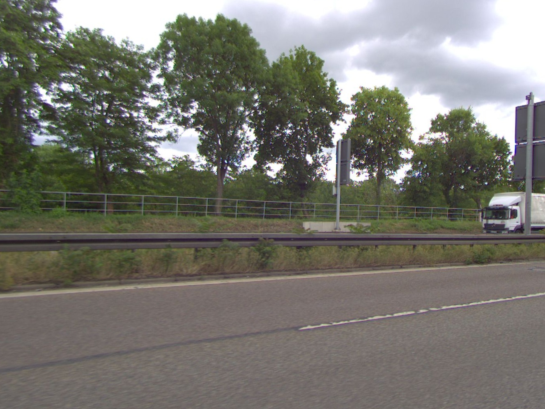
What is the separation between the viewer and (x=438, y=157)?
39.6 meters

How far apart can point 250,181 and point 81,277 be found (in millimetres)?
26816

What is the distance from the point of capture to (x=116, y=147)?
2773cm

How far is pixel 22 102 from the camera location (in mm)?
25074

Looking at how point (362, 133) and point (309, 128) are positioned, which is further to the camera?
point (309, 128)

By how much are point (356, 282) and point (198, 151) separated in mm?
26128

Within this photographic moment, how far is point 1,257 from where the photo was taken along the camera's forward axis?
7399 mm

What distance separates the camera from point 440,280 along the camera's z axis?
27.8ft

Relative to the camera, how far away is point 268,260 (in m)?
9.18

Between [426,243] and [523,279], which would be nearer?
[523,279]

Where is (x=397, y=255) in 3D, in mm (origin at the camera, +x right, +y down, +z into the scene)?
(3554, 1396, 11212)

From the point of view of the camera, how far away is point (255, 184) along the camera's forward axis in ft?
114

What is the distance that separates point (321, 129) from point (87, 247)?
3170cm

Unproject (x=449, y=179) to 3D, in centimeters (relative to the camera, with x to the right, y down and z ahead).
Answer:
(1966, -264, 4367)

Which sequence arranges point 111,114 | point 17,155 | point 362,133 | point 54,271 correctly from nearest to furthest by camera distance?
point 54,271 < point 111,114 < point 17,155 < point 362,133

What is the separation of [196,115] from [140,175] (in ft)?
21.2

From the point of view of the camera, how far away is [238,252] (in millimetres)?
9270

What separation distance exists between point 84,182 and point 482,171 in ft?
130

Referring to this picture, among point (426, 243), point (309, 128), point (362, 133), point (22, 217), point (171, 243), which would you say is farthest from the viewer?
point (309, 128)

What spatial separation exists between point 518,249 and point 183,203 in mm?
25275

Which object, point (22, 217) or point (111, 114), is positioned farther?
point (111, 114)

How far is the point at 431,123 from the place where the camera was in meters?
44.0

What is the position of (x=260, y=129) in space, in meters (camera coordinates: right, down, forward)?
(-0.99, -6.14, 34.67)
